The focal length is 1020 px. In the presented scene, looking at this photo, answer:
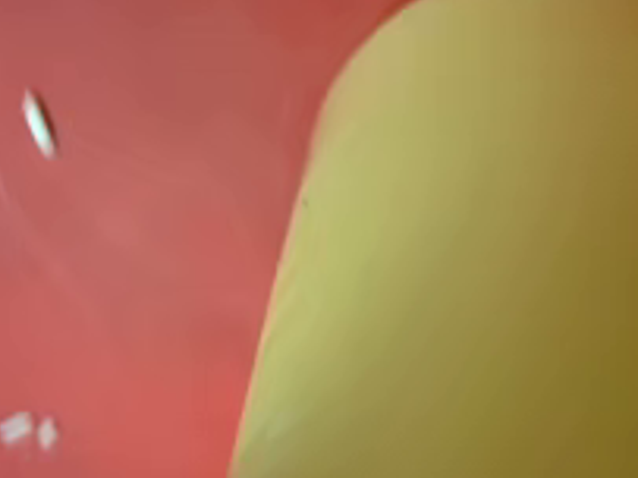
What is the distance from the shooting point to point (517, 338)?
3.04 inches

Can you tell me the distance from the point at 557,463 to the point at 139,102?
8.2cm

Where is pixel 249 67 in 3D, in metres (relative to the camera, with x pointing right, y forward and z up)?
(-0.008, 0.129, 0.021)

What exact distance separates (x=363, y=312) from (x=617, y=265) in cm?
2.1

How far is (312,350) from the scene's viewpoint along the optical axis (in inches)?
3.47

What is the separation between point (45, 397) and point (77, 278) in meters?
0.03

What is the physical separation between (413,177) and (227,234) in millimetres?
55

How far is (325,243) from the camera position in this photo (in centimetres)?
9.7

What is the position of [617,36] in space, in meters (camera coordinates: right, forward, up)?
(0.029, 0.097, 0.020)

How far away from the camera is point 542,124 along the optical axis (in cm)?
9.0

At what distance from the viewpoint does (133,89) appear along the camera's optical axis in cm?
13.4

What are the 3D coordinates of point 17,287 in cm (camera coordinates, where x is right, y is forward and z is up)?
(-4.1, 15.9, -0.6)

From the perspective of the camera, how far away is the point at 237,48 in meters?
0.13

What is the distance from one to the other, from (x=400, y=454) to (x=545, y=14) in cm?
5.0

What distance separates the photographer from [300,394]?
8.6cm

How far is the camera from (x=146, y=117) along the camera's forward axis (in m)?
0.14

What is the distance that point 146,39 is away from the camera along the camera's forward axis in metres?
0.13
